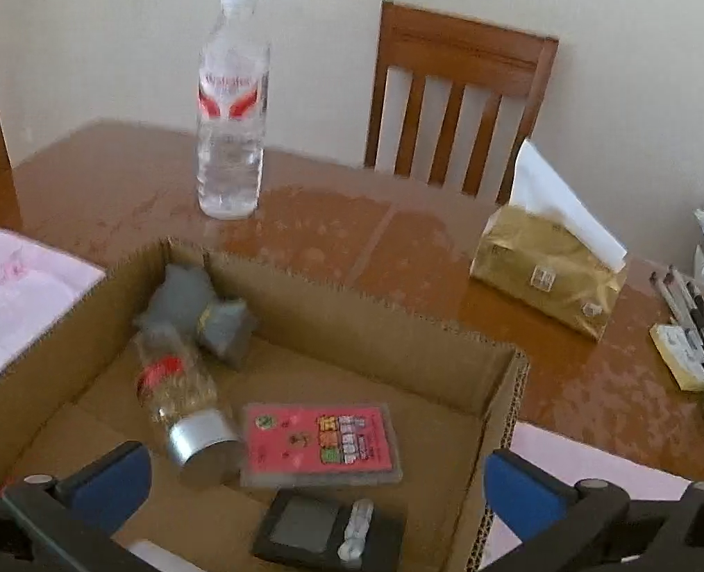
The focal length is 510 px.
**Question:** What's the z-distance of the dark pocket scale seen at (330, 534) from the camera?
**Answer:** 0.229 metres.

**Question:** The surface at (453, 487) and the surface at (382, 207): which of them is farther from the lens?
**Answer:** The surface at (382, 207).

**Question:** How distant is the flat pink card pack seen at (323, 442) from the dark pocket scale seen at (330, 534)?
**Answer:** 0.059 metres.

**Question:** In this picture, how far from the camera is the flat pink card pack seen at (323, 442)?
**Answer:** 0.277 metres.

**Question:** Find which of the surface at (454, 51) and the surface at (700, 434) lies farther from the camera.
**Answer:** The surface at (454, 51).

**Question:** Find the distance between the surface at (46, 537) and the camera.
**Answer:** 0.061 metres.

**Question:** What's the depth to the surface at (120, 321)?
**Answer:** 0.315 metres.

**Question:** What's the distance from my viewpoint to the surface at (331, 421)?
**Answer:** 0.290 metres.

